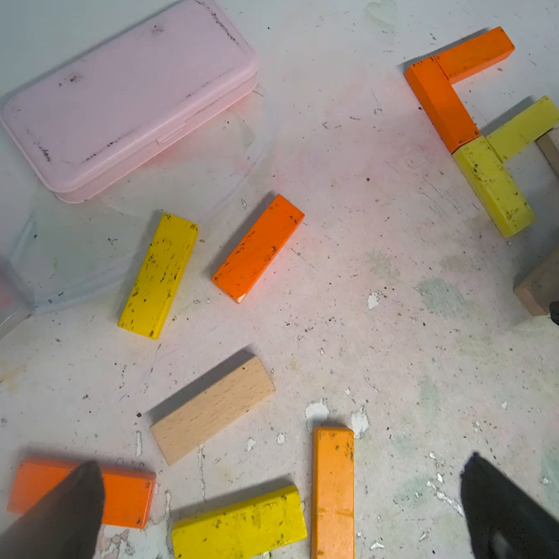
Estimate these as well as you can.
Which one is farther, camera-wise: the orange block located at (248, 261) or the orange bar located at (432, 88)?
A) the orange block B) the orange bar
B
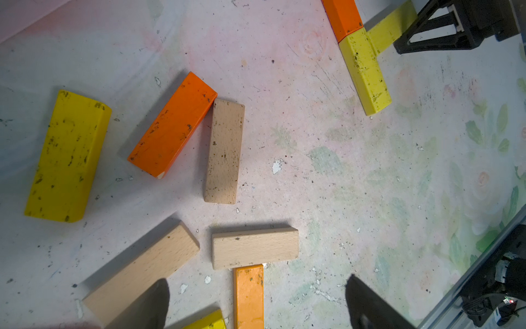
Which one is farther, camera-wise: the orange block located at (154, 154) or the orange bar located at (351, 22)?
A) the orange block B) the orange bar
B
